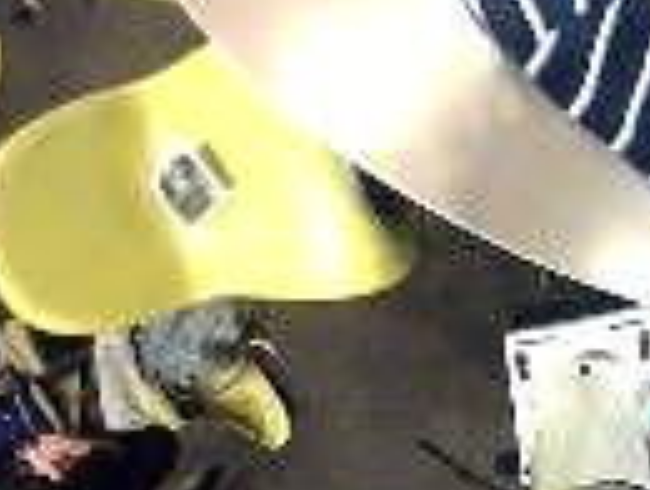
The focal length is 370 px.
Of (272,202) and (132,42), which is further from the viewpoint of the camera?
(132,42)

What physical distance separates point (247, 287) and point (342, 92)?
0.574 m

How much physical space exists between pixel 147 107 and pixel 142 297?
0.397 m

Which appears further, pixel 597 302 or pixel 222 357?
pixel 222 357

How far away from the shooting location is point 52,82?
4.973 ft

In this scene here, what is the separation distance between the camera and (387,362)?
1.246 m

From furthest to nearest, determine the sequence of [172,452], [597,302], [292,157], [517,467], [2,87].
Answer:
[2,87] > [172,452] > [292,157] > [517,467] > [597,302]

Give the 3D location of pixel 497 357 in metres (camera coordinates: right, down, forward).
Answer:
(0.529, 0.333, 1.078)

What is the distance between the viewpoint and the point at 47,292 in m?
0.557

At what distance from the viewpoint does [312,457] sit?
157.6cm

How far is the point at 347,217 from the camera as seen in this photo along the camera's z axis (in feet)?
2.087

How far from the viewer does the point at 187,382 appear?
3.740 feet

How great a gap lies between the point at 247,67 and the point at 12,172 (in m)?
0.543

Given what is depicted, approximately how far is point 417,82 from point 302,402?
4.823 ft

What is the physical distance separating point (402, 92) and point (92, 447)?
1.269 metres

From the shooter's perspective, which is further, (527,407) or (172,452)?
(172,452)

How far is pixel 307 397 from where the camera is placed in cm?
144.9

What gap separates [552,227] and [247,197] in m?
0.569

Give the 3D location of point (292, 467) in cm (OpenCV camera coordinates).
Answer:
(-12.9, 109.2, 166.2)

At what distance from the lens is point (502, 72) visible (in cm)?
19.2

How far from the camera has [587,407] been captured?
0.776ft

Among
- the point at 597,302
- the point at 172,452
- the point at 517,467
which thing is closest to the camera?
the point at 597,302

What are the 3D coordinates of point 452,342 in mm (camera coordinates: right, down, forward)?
(398, 296, 1125)
